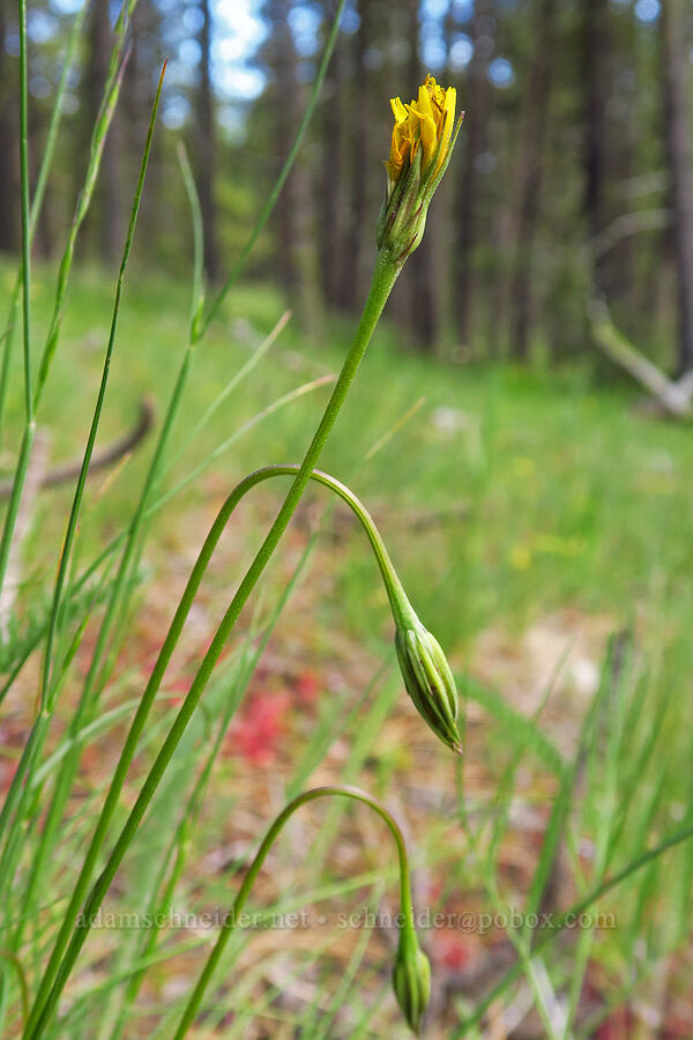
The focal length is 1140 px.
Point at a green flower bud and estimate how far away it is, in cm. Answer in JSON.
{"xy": [429, 681], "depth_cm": 13.5}
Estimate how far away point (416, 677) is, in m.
0.134
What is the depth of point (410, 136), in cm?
11.7
